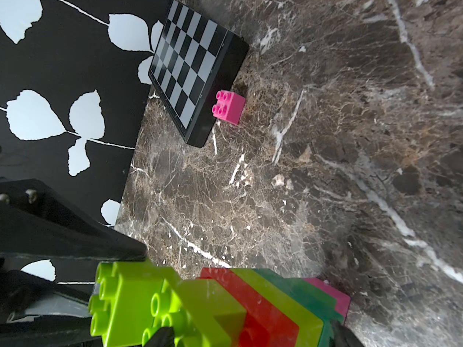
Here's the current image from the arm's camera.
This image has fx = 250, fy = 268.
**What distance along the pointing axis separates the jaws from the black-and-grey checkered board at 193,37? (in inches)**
14.5 inches.

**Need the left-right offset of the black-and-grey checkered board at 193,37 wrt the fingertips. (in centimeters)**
Left by 9.0 centimeters.

